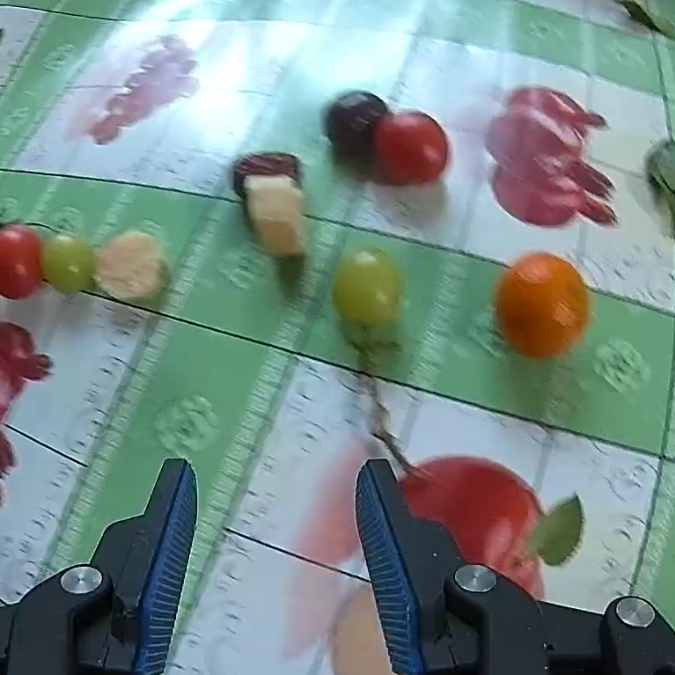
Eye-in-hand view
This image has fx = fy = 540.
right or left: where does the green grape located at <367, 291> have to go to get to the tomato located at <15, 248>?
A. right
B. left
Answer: B.
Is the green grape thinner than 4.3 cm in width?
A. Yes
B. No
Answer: A.
